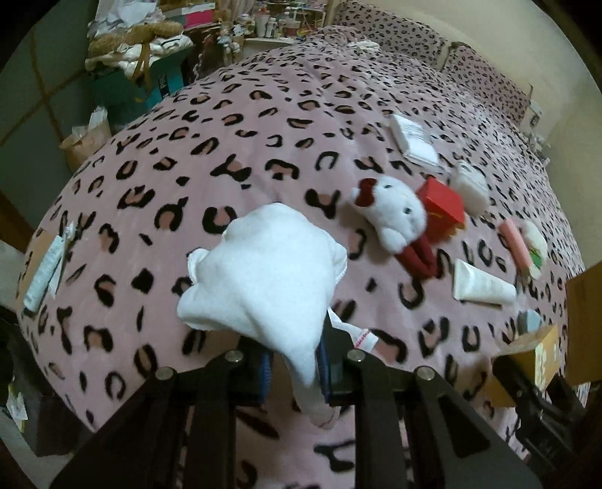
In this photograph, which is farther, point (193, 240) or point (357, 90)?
point (357, 90)

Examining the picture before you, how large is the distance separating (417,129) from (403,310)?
0.907ft

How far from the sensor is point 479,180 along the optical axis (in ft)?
0.81

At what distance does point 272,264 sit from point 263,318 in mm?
21

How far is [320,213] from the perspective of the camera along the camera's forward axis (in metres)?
0.22

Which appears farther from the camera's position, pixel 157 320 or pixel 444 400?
pixel 157 320

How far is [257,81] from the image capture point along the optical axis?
0.34 meters

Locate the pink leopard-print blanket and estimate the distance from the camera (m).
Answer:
(225, 150), 0.244 m

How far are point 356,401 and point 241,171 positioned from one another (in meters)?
0.23

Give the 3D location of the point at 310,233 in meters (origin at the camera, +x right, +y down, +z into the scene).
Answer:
(0.007, -0.008, 0.102)

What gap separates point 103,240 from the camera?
0.18 m

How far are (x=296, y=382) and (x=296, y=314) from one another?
0.106 ft

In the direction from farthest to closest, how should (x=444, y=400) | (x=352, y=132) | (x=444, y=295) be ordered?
(x=352, y=132), (x=444, y=295), (x=444, y=400)

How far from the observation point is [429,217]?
0.658 feet

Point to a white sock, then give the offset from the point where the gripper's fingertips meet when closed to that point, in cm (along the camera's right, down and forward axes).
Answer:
(263, 278), offset (-1.1, -2.5, -4.7)

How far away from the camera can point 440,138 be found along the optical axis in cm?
34.4

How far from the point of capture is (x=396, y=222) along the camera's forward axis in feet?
0.60

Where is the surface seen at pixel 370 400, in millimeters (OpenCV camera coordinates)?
(22, 43, 54)

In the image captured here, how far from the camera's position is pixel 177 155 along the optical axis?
0.771 feet
